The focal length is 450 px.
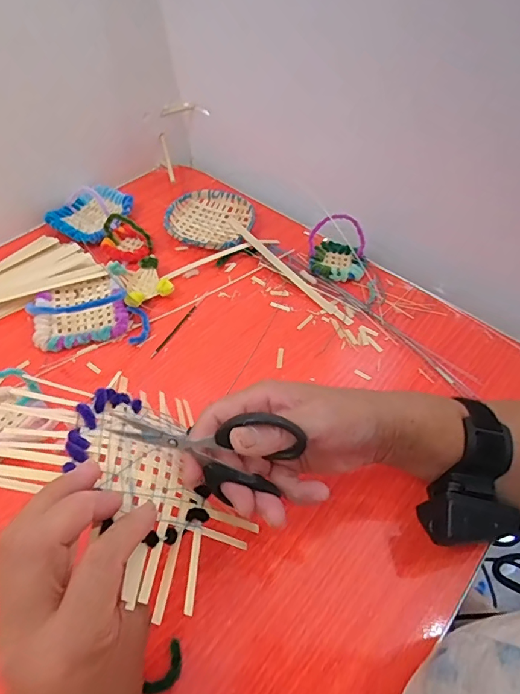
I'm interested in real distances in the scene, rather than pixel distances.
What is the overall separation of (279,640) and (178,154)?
0.66 metres

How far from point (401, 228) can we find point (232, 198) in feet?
0.75

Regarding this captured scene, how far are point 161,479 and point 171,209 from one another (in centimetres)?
39.4

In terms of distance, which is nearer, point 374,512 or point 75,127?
point 374,512

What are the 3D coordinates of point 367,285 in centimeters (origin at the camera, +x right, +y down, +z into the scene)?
(12.3, -7.0, 51.8)

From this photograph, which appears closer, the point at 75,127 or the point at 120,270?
the point at 120,270

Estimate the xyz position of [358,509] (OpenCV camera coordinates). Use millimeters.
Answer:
(78, 129, 361)

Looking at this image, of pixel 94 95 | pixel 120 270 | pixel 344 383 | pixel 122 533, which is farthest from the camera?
pixel 94 95

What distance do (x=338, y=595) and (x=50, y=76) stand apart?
2.118ft

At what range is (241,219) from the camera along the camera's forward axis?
588 millimetres

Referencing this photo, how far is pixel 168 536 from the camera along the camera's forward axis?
0.846 ft

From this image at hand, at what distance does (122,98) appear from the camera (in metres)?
0.59

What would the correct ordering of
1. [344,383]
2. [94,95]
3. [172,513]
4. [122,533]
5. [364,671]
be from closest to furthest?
1. [122,533]
2. [172,513]
3. [364,671]
4. [344,383]
5. [94,95]

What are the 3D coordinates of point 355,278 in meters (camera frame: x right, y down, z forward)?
(0.111, -0.079, 0.523)

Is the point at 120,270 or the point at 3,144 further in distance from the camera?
the point at 3,144

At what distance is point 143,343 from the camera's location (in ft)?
1.51

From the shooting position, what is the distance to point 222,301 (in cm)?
50.3

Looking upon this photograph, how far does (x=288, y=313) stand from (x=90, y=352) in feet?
0.68

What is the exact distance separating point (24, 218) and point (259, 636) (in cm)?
60.4

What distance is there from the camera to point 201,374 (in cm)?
44.3

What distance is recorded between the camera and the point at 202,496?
290 millimetres

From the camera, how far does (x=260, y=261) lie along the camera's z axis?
1.732ft

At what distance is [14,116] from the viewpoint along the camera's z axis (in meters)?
0.58
